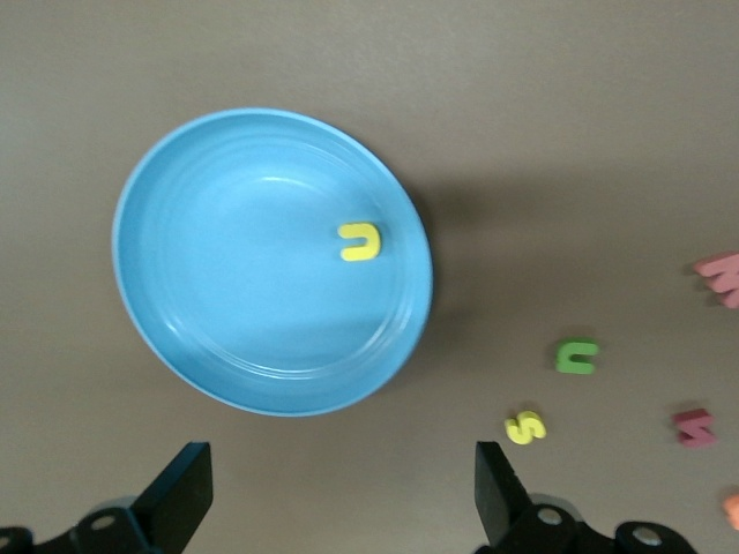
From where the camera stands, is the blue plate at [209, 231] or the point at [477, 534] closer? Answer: blue plate at [209, 231]
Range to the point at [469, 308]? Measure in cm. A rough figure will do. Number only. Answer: 29
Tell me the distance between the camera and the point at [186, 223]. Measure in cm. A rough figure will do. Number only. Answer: 28
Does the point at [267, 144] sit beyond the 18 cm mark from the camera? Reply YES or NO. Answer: YES
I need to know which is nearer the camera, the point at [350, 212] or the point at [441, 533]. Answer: point at [350, 212]
